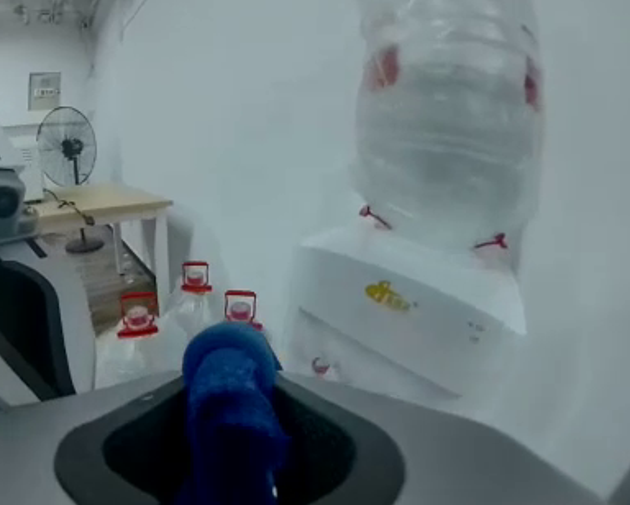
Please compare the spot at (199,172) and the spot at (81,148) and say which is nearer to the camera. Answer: The spot at (199,172)
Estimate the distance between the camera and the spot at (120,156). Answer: 1.51 m
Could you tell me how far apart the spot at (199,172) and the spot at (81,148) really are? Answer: 1.89 m
